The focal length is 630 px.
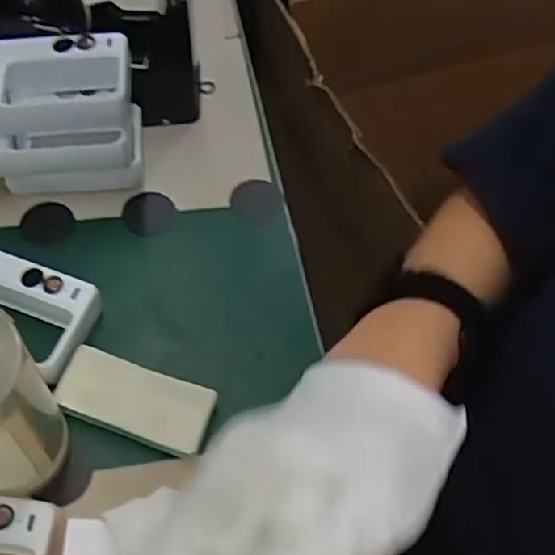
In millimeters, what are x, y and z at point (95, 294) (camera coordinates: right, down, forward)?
(-112, 11, 379)

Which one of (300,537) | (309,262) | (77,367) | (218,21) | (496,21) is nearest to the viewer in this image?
(300,537)

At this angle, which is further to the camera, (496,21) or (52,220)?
(496,21)

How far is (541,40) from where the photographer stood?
0.961 meters

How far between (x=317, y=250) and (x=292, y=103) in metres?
0.137

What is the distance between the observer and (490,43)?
3.045 feet

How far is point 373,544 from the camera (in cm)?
18.2

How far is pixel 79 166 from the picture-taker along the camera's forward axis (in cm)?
41.8

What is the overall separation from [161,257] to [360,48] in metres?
0.529

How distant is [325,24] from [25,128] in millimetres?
471

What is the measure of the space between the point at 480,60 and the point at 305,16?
32.6cm

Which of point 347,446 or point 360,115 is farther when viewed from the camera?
point 360,115

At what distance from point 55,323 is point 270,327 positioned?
14.2 centimetres

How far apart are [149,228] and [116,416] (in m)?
0.148

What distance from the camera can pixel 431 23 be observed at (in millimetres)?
840

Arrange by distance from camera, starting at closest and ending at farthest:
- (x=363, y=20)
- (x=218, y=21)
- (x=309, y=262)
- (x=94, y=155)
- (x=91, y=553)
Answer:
(x=91, y=553), (x=94, y=155), (x=218, y=21), (x=309, y=262), (x=363, y=20)

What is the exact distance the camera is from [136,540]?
0.993 feet

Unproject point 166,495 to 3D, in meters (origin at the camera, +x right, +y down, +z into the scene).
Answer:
(-0.059, 0.115, 0.322)

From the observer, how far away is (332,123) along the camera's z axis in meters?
0.595

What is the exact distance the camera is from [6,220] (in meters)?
0.429

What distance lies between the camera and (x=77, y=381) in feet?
1.141

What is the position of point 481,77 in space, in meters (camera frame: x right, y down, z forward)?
(0.286, -0.284, 0.988)

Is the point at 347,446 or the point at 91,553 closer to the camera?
the point at 347,446
